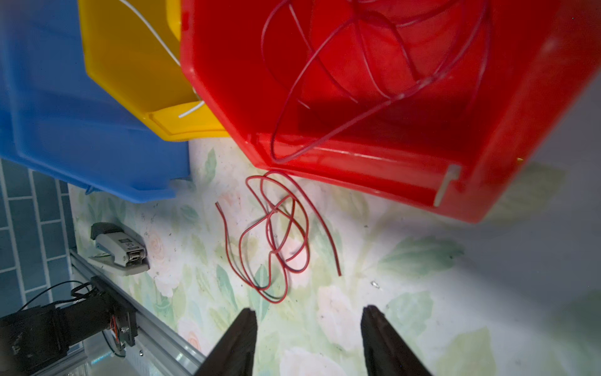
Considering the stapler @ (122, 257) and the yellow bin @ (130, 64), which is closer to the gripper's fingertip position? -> The yellow bin.
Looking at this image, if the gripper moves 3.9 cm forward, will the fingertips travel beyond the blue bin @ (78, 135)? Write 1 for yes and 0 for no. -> 0
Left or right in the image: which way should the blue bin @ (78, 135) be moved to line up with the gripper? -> Right.
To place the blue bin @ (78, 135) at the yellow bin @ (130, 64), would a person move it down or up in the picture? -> Up.
